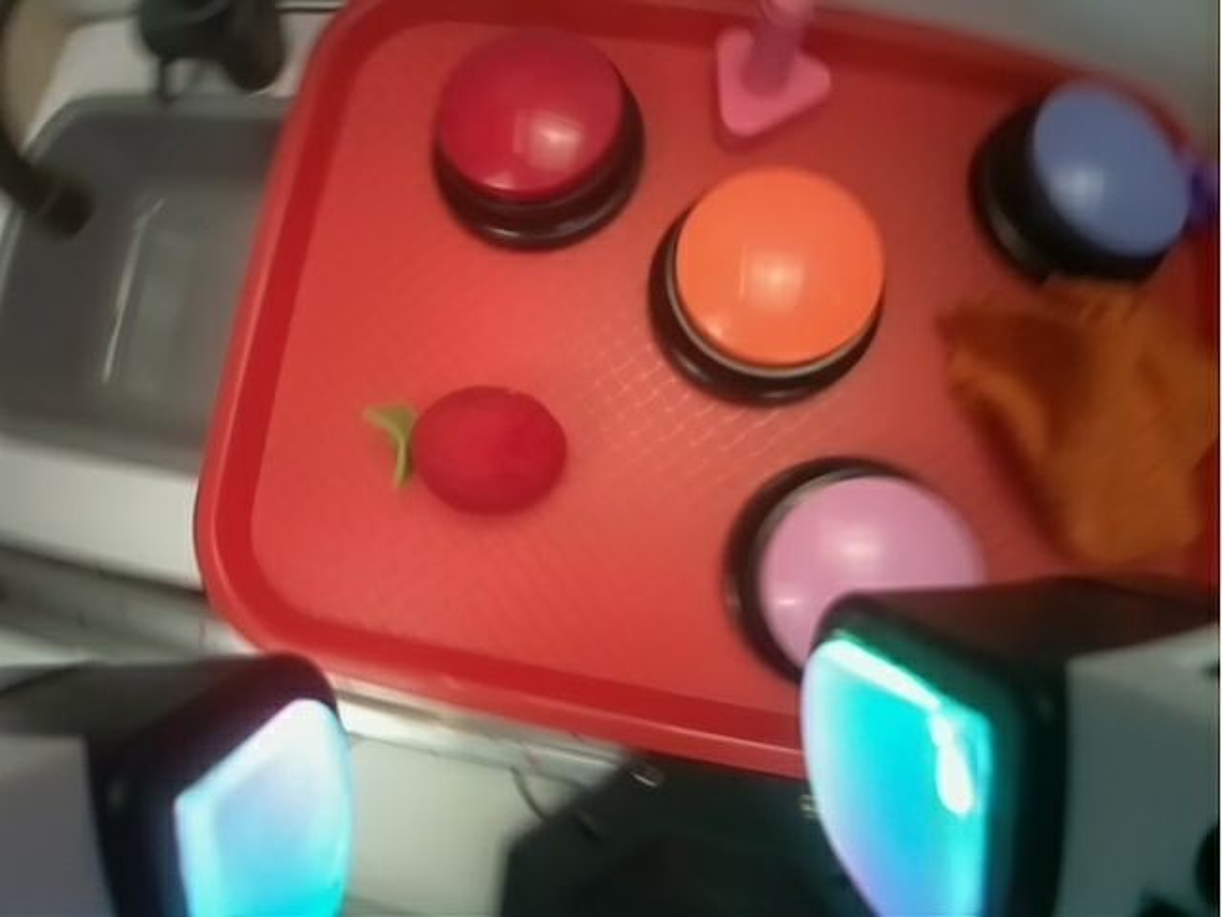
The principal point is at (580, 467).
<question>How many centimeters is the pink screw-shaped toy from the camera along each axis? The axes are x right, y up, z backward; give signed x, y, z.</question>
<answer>(7.3, 14.9, -23.5)</answer>
